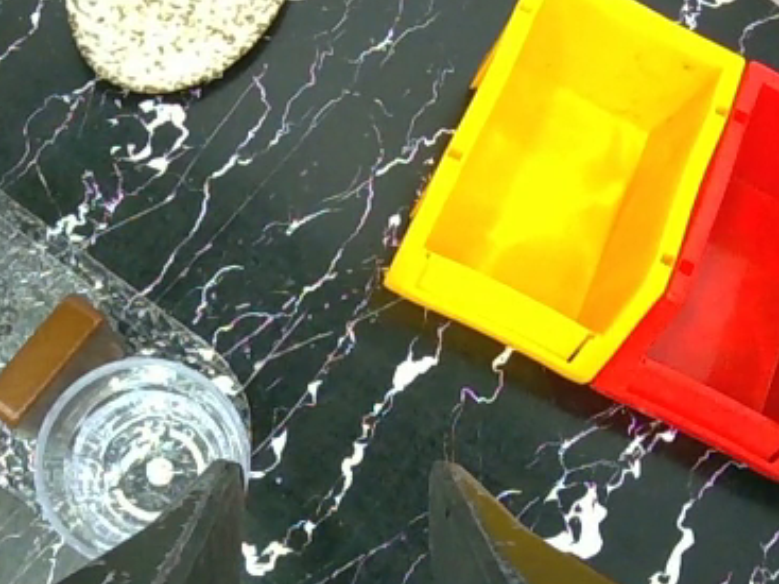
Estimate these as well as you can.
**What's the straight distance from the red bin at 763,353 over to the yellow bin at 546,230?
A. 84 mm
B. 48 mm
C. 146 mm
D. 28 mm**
C

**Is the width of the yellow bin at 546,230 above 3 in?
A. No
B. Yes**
B

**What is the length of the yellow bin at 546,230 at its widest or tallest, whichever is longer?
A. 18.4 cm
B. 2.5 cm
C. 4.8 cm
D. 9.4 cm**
A

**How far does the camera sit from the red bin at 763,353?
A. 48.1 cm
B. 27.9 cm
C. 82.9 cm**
A

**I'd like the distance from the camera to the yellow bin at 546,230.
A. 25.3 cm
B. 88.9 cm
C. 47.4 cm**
C

